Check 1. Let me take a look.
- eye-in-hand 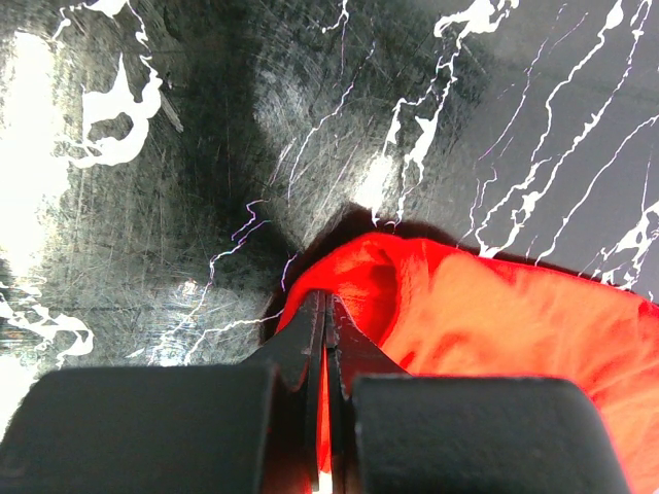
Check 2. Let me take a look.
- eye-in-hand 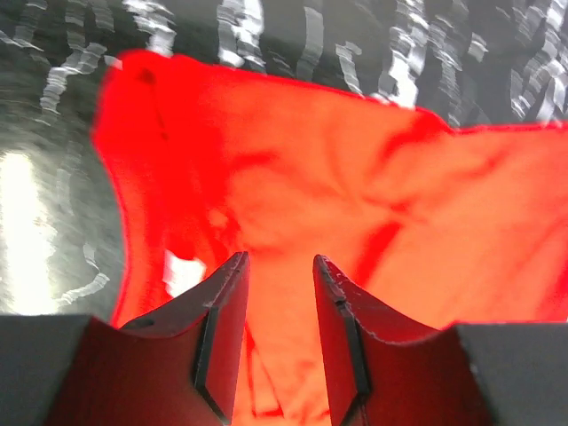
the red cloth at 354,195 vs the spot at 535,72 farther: The spot at 535,72
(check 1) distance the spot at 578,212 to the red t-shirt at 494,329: 6.6 centimetres
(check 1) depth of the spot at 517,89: 13.8 centimetres
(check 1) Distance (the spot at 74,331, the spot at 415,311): 11.8 centimetres
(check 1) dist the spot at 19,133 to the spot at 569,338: 25.4 centimetres
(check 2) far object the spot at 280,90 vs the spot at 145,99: The spot at 280,90
